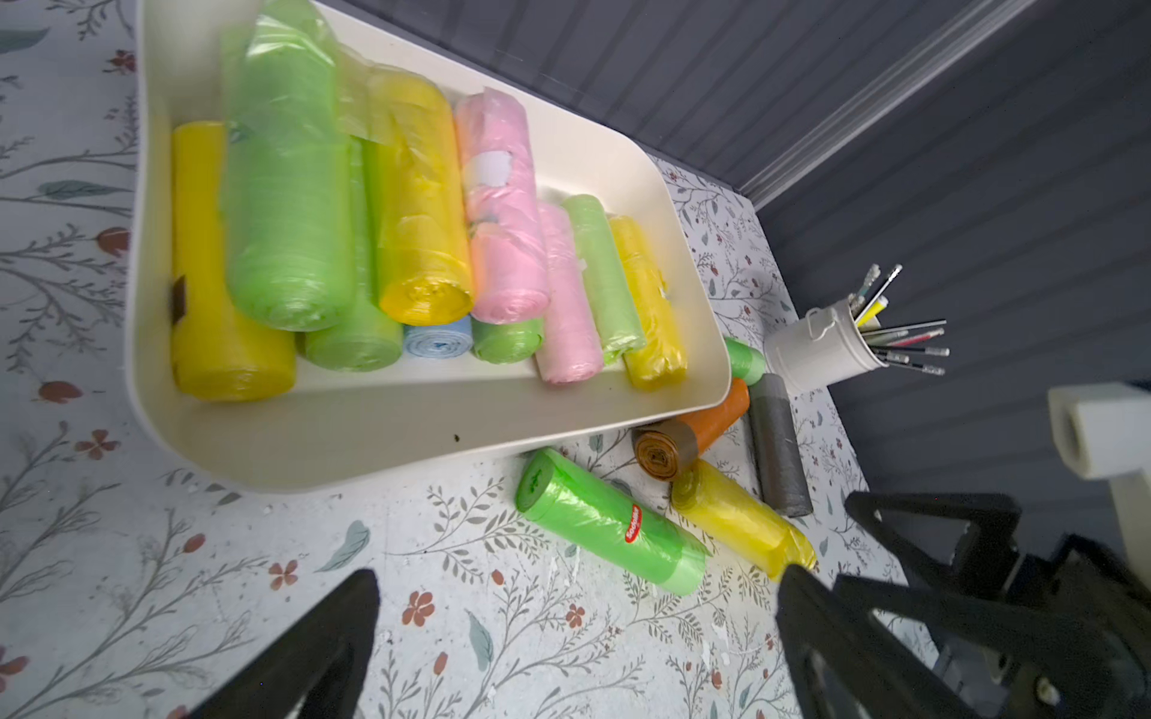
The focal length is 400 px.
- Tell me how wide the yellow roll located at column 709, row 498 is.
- About 4.4 centimetres, judging by the image.
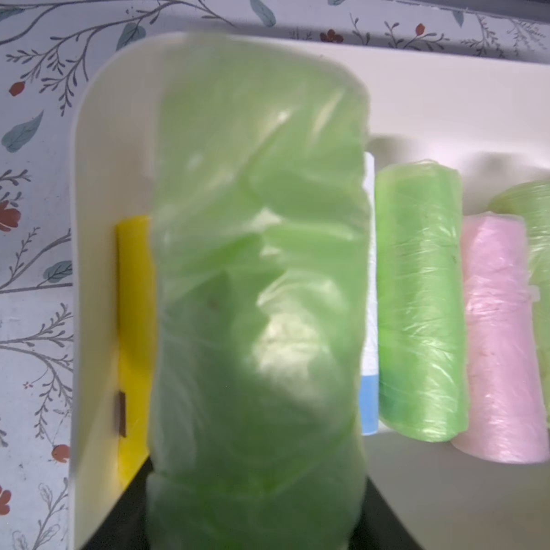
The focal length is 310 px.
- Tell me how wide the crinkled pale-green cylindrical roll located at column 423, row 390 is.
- About 4.5 centimetres, judging by the image.
